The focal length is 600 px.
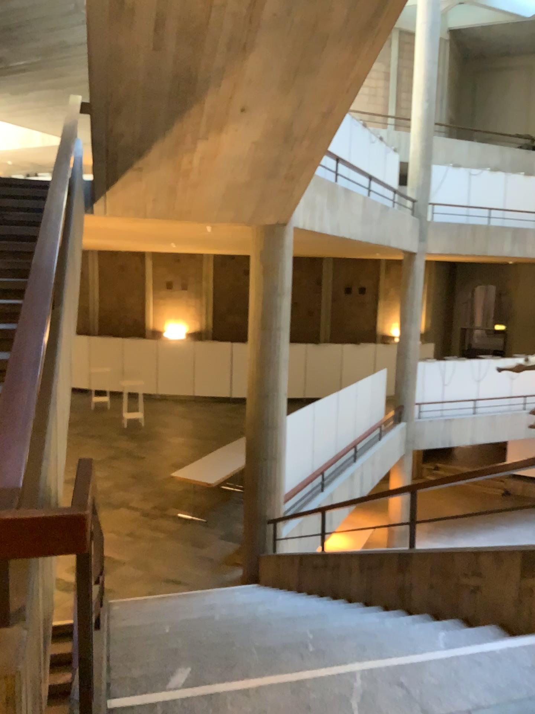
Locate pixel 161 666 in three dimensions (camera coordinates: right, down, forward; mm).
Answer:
(-478, 1445, 2713)

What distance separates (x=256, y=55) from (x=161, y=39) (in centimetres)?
75

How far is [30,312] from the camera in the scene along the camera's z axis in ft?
8.22

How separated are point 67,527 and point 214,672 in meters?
1.27

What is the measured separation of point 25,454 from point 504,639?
7.43 ft

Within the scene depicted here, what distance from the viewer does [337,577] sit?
4.76m

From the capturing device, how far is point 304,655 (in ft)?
8.56

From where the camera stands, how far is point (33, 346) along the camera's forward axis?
234cm

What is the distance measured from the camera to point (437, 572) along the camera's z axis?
361 centimetres

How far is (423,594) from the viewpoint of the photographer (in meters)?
3.69

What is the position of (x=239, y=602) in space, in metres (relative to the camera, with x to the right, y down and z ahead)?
(-0.20, 1.91, 4.48)

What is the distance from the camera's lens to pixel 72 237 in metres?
3.87

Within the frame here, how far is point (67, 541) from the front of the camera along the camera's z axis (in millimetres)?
1645

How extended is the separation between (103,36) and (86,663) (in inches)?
169

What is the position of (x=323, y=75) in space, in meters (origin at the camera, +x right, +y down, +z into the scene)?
(0.46, -2.22, 4.84)

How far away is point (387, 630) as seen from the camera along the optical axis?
3061 millimetres
